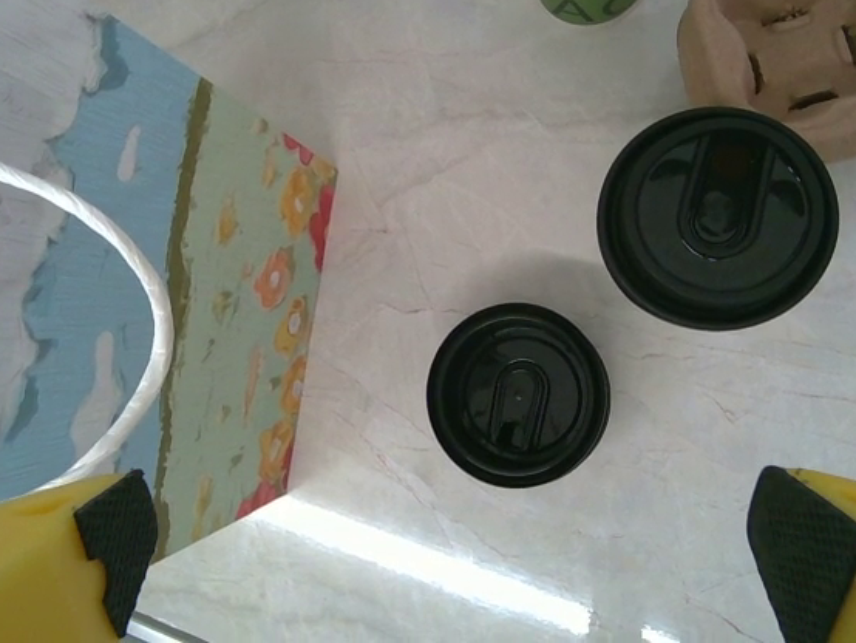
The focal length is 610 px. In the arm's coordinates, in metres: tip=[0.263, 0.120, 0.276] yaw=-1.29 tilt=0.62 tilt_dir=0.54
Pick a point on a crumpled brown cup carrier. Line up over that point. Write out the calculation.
Crumpled brown cup carrier: at (821, 33)
Where the gripper would land: (527, 401)
Offset right in the picture ≈ 0.148 m
Offset up in the picture ≈ 0.177 m
Picture right, in the arm's axes = (cos(yaw), sin(yaw)) = (cos(-1.29), sin(-1.29)) = (0.277, -0.961)
Picture up, in the arm's axes = (-sin(yaw), cos(yaw)) = (0.961, 0.277)
Move = offset right × picture right + offset up × picture up = 0.148 × (0.277, -0.961) + 0.177 × (0.961, 0.277) = (0.211, -0.093) m
Target = tip + move = (0.263, 0.120) + (0.211, -0.093) = (0.474, 0.027) m
Distance to move = √(0.211² + (-0.093)²) = 0.231 m
Lined up before moving (within 0.02 m)? 0.231 ≥ 0.02, so no
